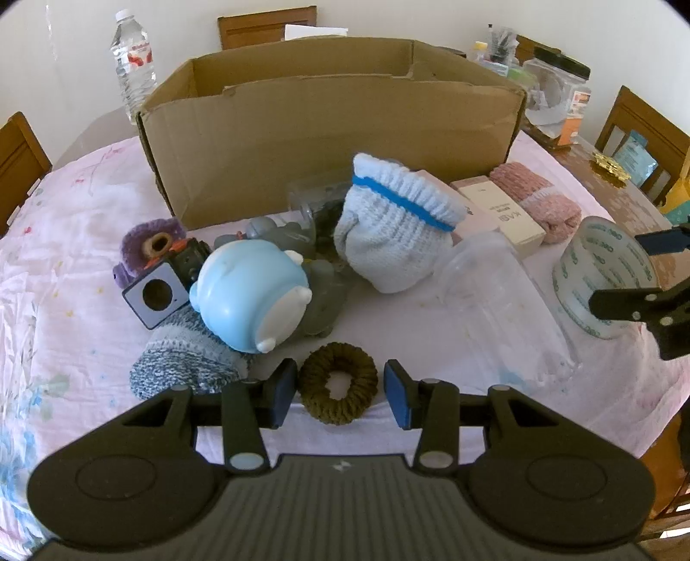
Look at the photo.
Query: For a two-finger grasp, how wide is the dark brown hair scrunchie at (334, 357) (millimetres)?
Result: 37 mm
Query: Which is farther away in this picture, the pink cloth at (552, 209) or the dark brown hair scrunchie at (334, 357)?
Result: the pink cloth
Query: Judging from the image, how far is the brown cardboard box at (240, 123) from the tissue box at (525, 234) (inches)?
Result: 8.2 in
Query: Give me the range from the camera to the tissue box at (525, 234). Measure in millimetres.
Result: 203 mm
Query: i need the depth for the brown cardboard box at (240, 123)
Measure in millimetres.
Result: 176 mm
